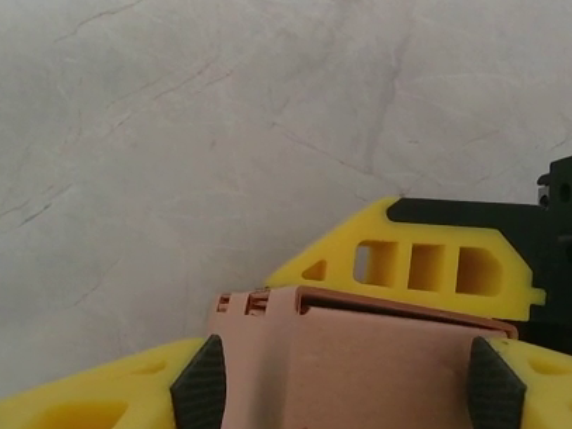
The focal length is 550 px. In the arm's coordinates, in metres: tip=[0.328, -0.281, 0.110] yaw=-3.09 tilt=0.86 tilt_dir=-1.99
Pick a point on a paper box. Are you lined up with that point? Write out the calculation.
Paper box: at (350, 381)
Where the gripper would land, going straight down: (207, 347)
Gap right in the picture ~ -0.001 m
Gap up in the picture ~ -0.002 m
Picture right, in the arm's axes = (cos(yaw), sin(yaw)) = (cos(-3.09), sin(-3.09)) = (-0.999, -0.052)
Picture up, in the arm's axes = (-sin(yaw), cos(yaw)) = (0.052, -0.999)
Move = gap right * picture right + gap up * picture up = -0.001 * (-0.999, -0.052) + (-0.002) * (0.052, -0.999) = (0.001, 0.002) m
New position = tip + move = (0.328, -0.281) + (0.001, 0.002) = (0.329, -0.279) m
Distance to move = sqrt(0.001**2 + 0.002**2) = 0.002 m
Lined up (within 0.02 m)? 0.002 < 0.02, so yes
